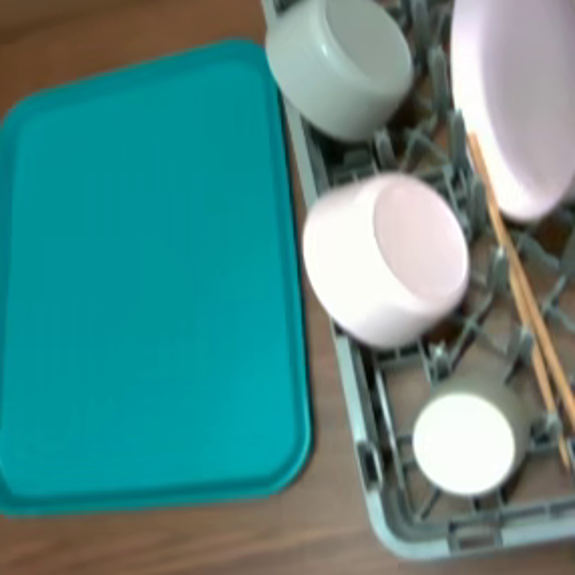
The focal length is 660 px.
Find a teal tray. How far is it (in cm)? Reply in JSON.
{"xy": [145, 380], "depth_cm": 55.6}
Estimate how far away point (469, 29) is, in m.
0.47
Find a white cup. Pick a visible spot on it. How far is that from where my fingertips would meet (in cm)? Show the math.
Where the fingertips would meet: pixel (262, 513), depth ≈ 9.5 cm
White cup: pixel (338, 53), depth ≈ 44.6 cm
Forward = object depth - fingertip depth = 44.6 - 9.5 = 35.1 cm
Right of the fingertips ≈ 5.2 cm
Down from the fingertips ≈ -18.6 cm
Straight-line distance = sqrt(forward^2 + right^2 + down^2) = sqrt(35.1^2 + 5.2^2 + (-18.6)^2) = 40.1 cm
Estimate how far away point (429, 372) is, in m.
0.48
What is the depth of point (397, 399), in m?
0.49
